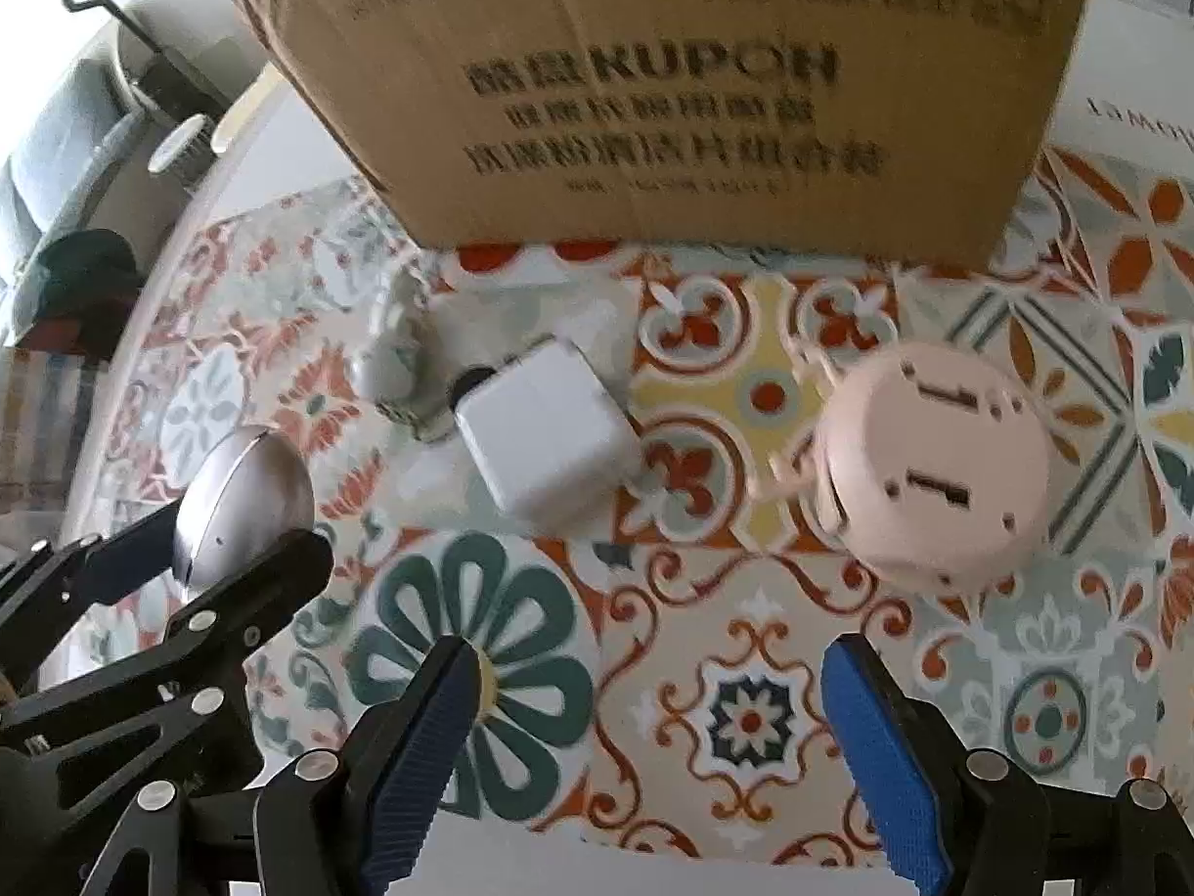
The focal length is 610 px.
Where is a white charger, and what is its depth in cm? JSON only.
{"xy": [545, 431], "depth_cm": 16.7}
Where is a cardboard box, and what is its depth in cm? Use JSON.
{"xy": [768, 29], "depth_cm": 11.3}
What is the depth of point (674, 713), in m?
0.163
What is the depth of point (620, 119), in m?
0.152
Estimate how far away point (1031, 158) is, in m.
0.127
